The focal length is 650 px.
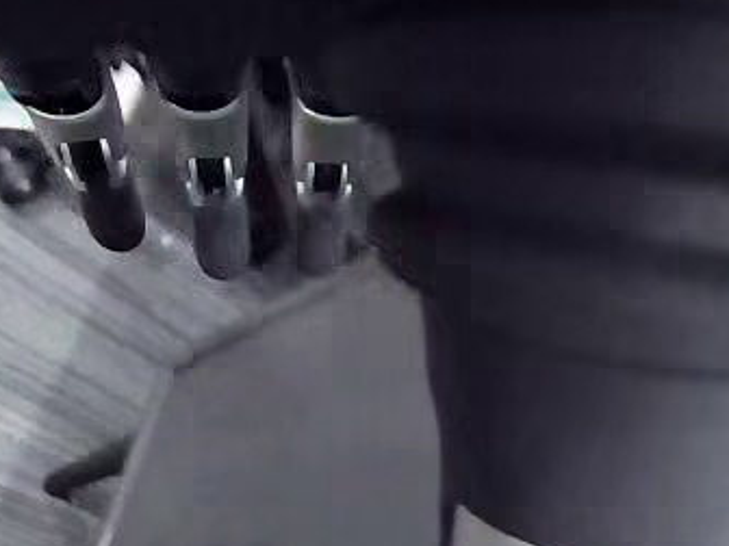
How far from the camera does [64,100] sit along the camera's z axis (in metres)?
0.10

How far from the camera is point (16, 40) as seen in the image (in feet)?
0.24

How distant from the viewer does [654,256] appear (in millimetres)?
52

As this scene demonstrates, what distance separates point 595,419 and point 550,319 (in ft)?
0.03

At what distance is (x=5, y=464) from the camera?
614 mm

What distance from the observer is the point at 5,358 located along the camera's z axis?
64.9 cm

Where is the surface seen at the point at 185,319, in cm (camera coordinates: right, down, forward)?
(-22.9, 6.0, 82.6)

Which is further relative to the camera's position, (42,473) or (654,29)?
(42,473)

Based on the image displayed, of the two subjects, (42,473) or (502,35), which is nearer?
(502,35)

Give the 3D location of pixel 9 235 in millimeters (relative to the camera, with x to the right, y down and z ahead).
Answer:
(-377, -39, 698)

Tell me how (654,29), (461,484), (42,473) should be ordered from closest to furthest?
(654,29), (461,484), (42,473)

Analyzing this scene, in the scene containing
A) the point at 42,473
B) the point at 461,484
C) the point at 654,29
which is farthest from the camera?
the point at 42,473

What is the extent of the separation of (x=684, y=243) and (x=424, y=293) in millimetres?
23

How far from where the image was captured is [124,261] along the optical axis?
31.10 inches

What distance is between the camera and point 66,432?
66.8 cm

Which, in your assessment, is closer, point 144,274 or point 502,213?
point 502,213

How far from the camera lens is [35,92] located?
10.2cm

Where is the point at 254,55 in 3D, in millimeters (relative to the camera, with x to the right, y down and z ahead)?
(-10, -19, 60)

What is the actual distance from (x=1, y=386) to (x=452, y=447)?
68.6 cm

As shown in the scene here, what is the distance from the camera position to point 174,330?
809mm

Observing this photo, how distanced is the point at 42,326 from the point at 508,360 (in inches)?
28.58
